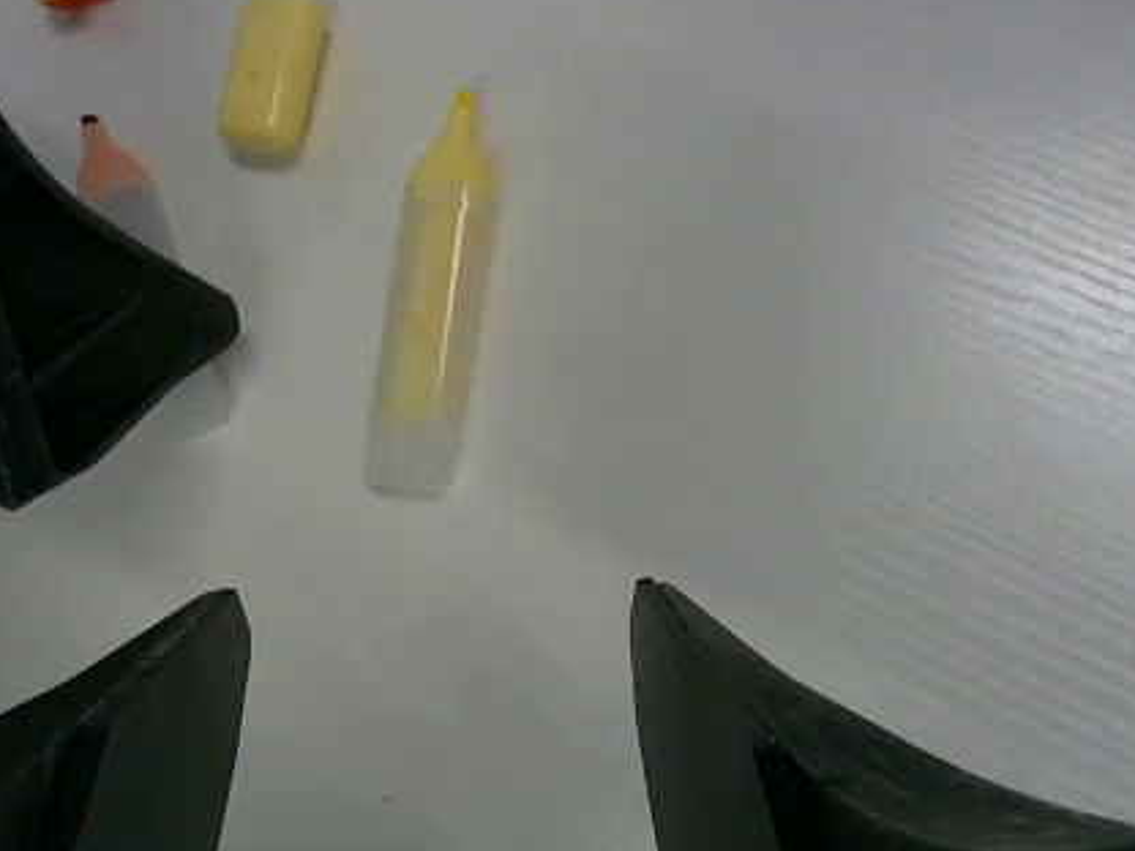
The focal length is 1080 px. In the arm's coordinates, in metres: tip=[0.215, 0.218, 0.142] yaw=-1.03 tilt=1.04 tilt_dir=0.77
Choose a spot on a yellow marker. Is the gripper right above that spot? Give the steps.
Yellow marker: at (432, 315)
Where the gripper would land: (632, 609)
Offset right in the image ≈ -0.043 m
Offset up in the image ≈ 0.072 m
Image right, in the arm's axes = (cos(yaw), sin(yaw)) = (cos(-1.03), sin(-1.03)) = (0.515, -0.857)
Image up, in the arm's axes = (-sin(yaw), cos(yaw)) = (0.857, 0.515)
Move = offset right × image right + offset up × image up = -0.043 × (0.515, -0.857) + 0.072 × (0.857, 0.515) = (0.040, 0.074) m
Goal = tip + move = (0.215, 0.218) + (0.040, 0.074) = (0.255, 0.292) m
Distance to move = √(0.040² + 0.074²) = 0.084 m
Lined up (within 0.02 m)? 0.084 ≥ 0.02, so no
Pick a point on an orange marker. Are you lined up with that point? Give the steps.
Orange marker: at (115, 178)
Where the gripper would land: (632, 609)
Offset right in the image ≈ -0.139 m
Offset up in the image ≈ 0.122 m
Image right, in the arm's axes = (cos(yaw), sin(yaw)) = (cos(-1.03), sin(-1.03)) = (0.515, -0.857)
Image up, in the arm's axes = (-sin(yaw), cos(yaw)) = (0.857, 0.515)
Move = offset right × image right + offset up × image up = -0.139 × (0.515, -0.857) + 0.122 × (0.857, 0.515) = (0.033, 0.182) m
Goal = tip + move = (0.215, 0.218) + (0.033, 0.182) = (0.248, 0.400) m
Distance to move = √(0.033² + 0.182²) = 0.185 m
Lined up (within 0.02 m)? 0.185 ≥ 0.02, so no
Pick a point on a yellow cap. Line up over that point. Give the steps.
Yellow cap: at (274, 72)
Where the gripper would land: (632, 609)
Offset right in the image ≈ -0.085 m
Offset up in the image ≈ 0.141 m
Image right, in the arm's axes = (cos(yaw), sin(yaw)) = (cos(-1.03), sin(-1.03)) = (0.515, -0.857)
Image up, in the arm's axes = (-sin(yaw), cos(yaw)) = (0.857, 0.515)
Move = offset right × image right + offset up × image up = -0.085 × (0.515, -0.857) + 0.141 × (0.857, 0.515) = (0.077, 0.145) m
Goal = tip + move = (0.215, 0.218) + (0.077, 0.145) = (0.292, 0.363) m
Distance to move = √(0.077² + 0.145²) = 0.164 m
Lined up to begin with (within 0.02 m)? 0.164 ≥ 0.02, so no
